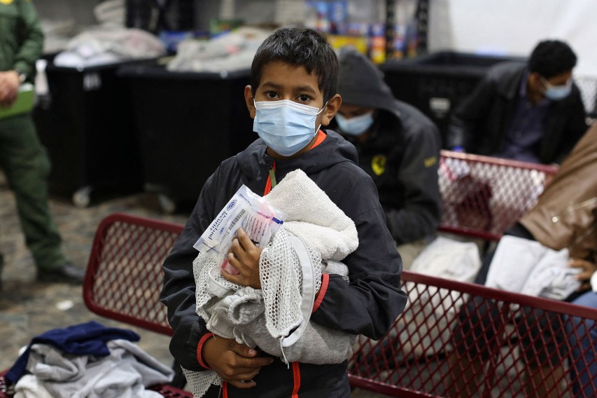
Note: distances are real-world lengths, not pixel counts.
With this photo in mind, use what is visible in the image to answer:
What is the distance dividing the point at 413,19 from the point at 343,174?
181 inches

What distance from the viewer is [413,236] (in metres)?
3.18

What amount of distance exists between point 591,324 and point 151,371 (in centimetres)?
148

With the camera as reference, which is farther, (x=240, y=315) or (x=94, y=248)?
(x=94, y=248)

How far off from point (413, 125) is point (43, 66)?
2.75m

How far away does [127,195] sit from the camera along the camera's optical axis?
20.2 ft

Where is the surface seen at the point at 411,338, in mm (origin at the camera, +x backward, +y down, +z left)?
(-2685, 469, -383)

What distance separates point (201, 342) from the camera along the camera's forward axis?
1.75 meters

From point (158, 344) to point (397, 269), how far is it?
2.21 metres

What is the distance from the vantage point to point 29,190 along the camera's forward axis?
435 centimetres

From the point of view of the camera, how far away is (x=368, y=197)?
69.2 inches

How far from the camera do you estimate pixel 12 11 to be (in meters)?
4.14

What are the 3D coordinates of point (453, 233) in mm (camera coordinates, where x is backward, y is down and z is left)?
(-3607, 157, -703)

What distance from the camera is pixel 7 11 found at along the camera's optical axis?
13.5 ft

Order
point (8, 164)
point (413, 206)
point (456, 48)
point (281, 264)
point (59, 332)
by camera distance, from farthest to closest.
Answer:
point (456, 48) → point (8, 164) → point (413, 206) → point (59, 332) → point (281, 264)

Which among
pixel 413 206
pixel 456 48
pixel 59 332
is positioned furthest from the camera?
pixel 456 48

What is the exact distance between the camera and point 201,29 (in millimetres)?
7260

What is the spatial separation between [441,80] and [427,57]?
0.56 m

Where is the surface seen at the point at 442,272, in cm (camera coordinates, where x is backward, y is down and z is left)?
(-308, 29, -56)

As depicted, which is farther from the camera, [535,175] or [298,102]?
[535,175]

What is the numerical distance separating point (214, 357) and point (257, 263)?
27 cm

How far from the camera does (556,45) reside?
400cm

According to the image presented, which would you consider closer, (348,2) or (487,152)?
(487,152)
